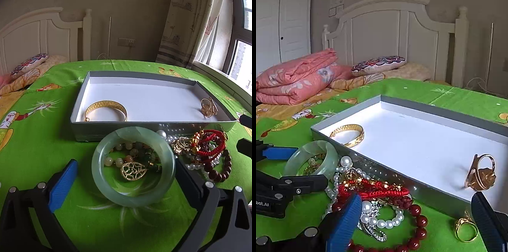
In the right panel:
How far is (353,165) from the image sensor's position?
0.21m

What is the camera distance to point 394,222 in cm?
14.0

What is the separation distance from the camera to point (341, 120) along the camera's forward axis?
31.1cm

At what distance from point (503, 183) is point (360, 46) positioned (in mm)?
1565

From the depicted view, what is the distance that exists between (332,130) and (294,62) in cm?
105.5

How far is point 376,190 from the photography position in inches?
6.04

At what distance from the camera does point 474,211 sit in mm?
88

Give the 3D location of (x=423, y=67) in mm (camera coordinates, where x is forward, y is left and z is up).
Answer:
(1188, -266, 405)

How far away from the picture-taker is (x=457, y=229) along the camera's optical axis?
126 mm

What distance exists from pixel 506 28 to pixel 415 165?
108.4cm

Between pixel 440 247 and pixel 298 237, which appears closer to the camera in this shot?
pixel 298 237

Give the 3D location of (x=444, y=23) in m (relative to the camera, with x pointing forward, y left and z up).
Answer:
(1.003, -0.361, 0.674)

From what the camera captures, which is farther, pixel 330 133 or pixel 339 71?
pixel 339 71

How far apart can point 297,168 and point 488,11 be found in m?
1.20

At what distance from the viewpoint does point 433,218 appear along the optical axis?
0.473 ft

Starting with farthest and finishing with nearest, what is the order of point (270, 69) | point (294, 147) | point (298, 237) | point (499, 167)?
point (270, 69)
point (294, 147)
point (499, 167)
point (298, 237)

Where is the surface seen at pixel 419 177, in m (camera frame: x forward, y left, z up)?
(0.193, -0.040, -0.057)

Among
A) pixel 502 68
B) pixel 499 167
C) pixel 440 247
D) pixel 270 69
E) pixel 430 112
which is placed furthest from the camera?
pixel 270 69

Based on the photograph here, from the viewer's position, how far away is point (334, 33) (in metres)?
1.66

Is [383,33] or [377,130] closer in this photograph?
[377,130]

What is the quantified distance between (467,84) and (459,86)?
0.06 m

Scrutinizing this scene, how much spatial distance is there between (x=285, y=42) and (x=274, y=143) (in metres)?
2.08

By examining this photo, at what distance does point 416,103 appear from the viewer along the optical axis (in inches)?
12.74
